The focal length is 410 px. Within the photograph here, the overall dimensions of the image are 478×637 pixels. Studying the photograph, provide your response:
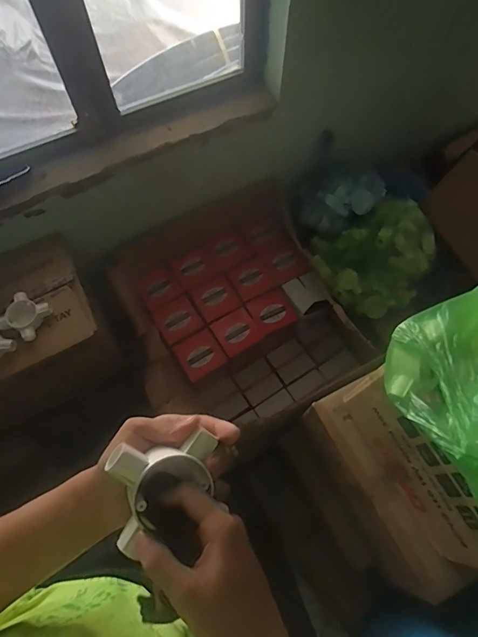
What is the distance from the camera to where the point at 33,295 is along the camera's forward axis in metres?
0.897

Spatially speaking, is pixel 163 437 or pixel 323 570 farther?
pixel 323 570

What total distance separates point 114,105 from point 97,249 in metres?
0.349

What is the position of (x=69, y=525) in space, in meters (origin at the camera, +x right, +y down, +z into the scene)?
(-0.138, 0.169, 0.331)

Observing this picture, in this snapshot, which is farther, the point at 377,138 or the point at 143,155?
the point at 377,138

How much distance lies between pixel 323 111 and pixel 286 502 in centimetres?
106.3

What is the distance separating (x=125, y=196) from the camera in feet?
3.280

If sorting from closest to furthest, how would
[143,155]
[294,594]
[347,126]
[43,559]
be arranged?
[43,559], [143,155], [347,126], [294,594]

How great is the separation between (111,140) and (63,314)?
415 mm

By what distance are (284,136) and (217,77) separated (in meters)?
0.217

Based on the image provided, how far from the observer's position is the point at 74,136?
90.0 centimetres

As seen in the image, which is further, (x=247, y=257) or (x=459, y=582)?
(x=247, y=257)

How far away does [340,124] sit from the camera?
104.5 cm

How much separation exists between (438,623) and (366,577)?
0.263 m

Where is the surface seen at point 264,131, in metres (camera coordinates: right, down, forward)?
(0.065, -0.475, 1.032)

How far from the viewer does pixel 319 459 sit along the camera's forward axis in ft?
3.610

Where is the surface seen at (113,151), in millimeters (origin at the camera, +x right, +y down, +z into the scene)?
(-285, -379, 922)

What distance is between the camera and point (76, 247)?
1022mm

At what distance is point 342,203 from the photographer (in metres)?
1.171

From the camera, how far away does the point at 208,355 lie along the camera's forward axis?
1150 mm

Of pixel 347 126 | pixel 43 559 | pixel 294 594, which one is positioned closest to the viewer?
pixel 43 559

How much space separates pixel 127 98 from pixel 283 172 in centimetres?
44.5

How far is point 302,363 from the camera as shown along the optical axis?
129.9 cm
